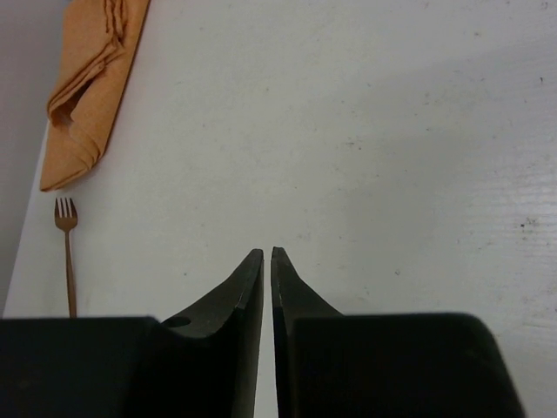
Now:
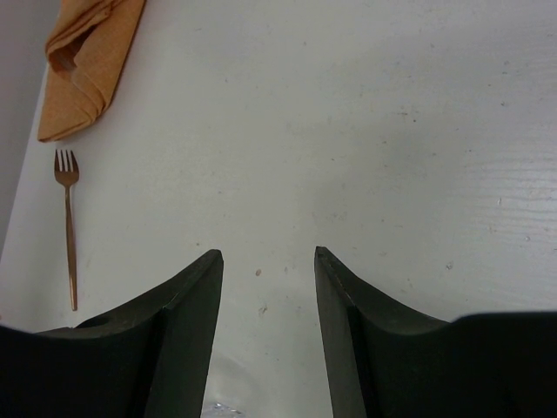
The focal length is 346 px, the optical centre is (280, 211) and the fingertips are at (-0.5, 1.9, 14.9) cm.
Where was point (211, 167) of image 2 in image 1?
[195, 203]
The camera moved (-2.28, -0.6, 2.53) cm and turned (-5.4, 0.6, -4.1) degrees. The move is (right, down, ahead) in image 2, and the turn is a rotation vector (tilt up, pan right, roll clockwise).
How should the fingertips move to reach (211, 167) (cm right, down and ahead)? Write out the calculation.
Match in image 1: (195, 203)
Lens distortion: small
With the camera's turn undone = (195, 203) rotated by (5.4, -0.6, 4.1) degrees = (192, 164)
Shift in x = 192 − 211 = -19 px
Pixels from centre = 192 − 280 = -88 px
Depth = (focal length × move right − pixels from centre × move ahead) / shift = (346 × (-2.28) − (-88) × 2.53) / (-19) = (-788.88 − (-222.64)) / (-19) = -566.24 / (-19) = 29.8 cm
Right of the camera = (x − centre x) × depth / focal length = (211 − 280) × 29.8 / 346 = -5.9 cm
Down from the camera = (y − centre y) × depth / focal length = (167 − 211) × 29.8 / 346 = -3.8 cm
From the fingertips = (right, down, depth) − fingertips = (-5.9, -3.8, 29.8) − (-0.5, 1.9, 14.9) = (-5.4, -5.7, 14.9) cm
Between the fingers? no
